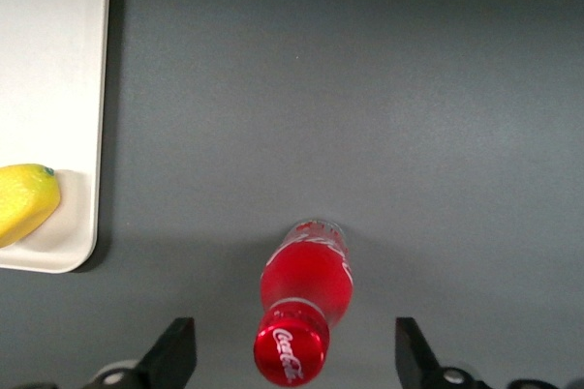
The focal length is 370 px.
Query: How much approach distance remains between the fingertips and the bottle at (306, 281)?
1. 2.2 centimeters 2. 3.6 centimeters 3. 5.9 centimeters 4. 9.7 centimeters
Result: 1
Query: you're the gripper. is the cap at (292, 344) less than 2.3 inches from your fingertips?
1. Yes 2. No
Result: 1
